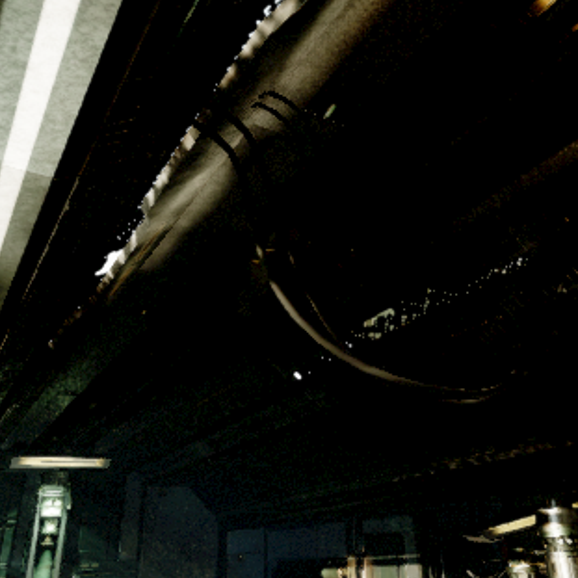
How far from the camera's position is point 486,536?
23.8ft

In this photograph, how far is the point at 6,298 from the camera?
12.2 ft

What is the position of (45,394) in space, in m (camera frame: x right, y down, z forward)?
(-3.13, 1.38, 8.34)

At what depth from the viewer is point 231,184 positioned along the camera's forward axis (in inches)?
148

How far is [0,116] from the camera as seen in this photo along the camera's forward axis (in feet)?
7.32

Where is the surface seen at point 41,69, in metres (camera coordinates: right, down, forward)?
(-0.78, -0.71, 2.02)

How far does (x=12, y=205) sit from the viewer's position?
278cm

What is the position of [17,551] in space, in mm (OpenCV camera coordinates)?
(-4714, 4647, 11396)

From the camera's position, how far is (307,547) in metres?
11.9

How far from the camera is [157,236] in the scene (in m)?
4.26

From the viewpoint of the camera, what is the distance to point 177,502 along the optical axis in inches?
509

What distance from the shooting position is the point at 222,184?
148 inches
